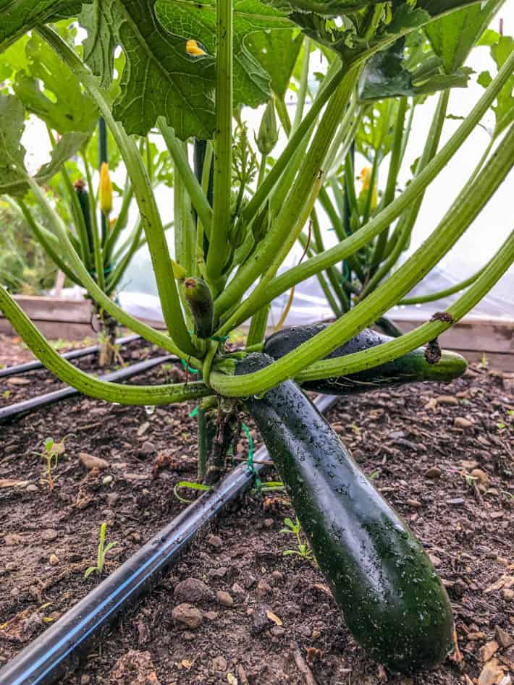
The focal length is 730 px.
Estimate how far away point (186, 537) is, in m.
0.597
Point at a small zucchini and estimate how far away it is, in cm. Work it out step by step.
Location: (371, 375)
Edges: (265, 348), (462, 374)
Span in the image = √((462 - 265)² + (374 - 348)²) = 199 px
Physical span ≈ 17.1 cm
Distance = focal length · physical span / span in the image = 730 · 17.1 / 199 = 62.7 cm
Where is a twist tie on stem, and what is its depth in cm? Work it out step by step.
Location: (251, 457)
Edges: (243, 421), (257, 489)
Span in the image = √((257 - 243)² + (489 - 421)²) = 69 px
Physical span ≈ 6.5 cm
Distance = focal length · physical span / span in the image = 730 · 6.5 / 69 = 68.8 cm
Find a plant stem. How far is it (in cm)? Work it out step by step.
Location: (138, 191)
Edges: (45, 26), (196, 353)
Span in the image = √((196 - 45)² + (353 - 26)²) = 360 px
Physical span ≈ 26.7 cm
Distance = focal length · physical span / span in the image = 730 · 26.7 / 360 = 54.1 cm
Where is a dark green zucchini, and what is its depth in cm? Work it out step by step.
Location: (353, 534)
Edges: (249, 356), (431, 666)
Span in the image = √((431 - 249)² + (666 - 356)²) = 359 px
Physical span ≈ 24.7 cm
Distance = focal length · physical span / span in the image = 730 · 24.7 / 359 = 50.2 cm
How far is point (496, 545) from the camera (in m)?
0.636
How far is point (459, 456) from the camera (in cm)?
79.9
